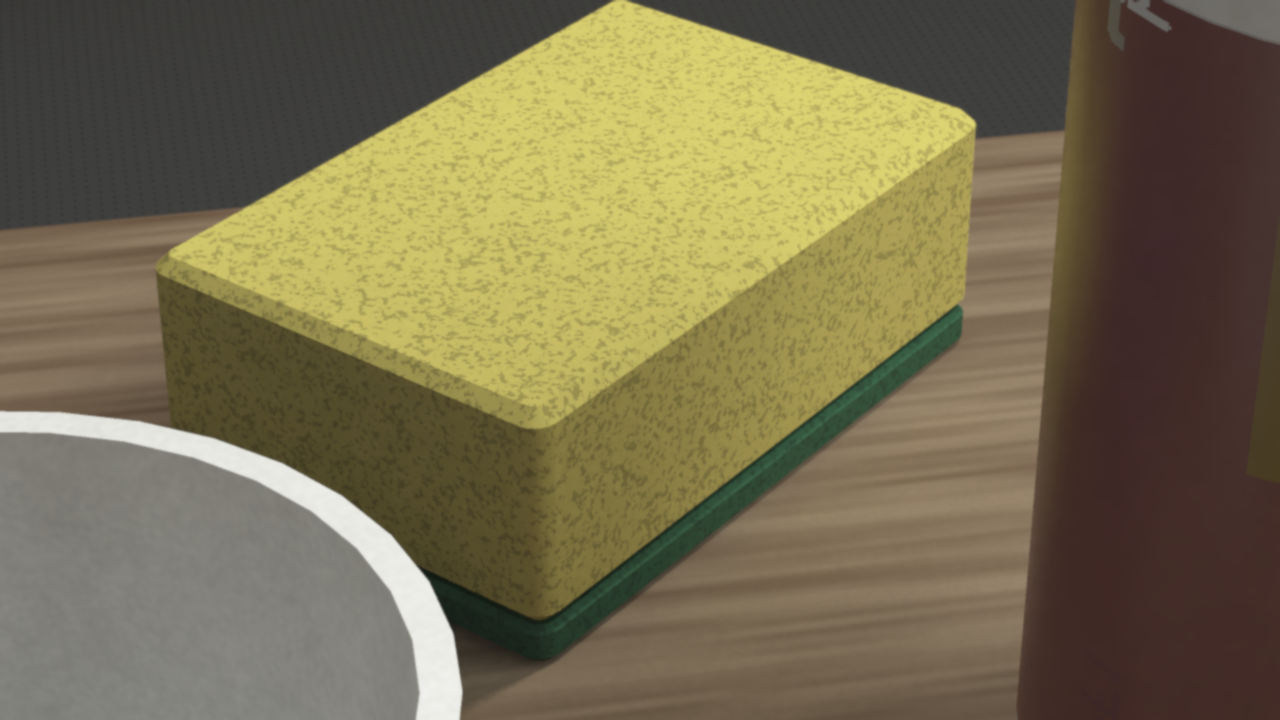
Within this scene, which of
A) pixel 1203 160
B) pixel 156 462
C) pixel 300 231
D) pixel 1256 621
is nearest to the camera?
pixel 156 462

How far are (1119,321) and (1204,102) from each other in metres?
0.030

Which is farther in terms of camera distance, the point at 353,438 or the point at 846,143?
the point at 846,143

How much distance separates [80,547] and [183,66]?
188.9 cm

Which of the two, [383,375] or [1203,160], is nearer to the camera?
[1203,160]

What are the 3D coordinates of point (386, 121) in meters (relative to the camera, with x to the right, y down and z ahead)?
(-0.171, -0.161, 2.033)

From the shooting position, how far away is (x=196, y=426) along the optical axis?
16.64 inches

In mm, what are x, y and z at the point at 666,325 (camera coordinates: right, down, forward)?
(4, -5, 398)

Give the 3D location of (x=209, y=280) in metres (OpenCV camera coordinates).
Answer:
(-0.058, -0.011, 0.409)

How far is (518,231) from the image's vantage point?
419 millimetres

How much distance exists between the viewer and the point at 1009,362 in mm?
465

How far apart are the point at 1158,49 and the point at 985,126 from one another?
1744 mm

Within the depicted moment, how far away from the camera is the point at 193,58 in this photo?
211.5cm

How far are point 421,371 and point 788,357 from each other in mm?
61

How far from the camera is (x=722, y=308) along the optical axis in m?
0.406

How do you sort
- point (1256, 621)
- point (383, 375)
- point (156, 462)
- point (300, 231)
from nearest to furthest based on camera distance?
1. point (156, 462)
2. point (1256, 621)
3. point (383, 375)
4. point (300, 231)

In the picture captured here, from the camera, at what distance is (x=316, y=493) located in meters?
0.236

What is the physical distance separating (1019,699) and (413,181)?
0.123m

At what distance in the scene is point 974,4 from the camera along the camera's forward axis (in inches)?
86.22

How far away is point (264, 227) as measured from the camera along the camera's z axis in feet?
1.377

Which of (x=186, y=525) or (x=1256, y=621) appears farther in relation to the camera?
(x=1256, y=621)

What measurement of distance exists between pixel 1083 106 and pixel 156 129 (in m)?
1.753

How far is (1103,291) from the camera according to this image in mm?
317
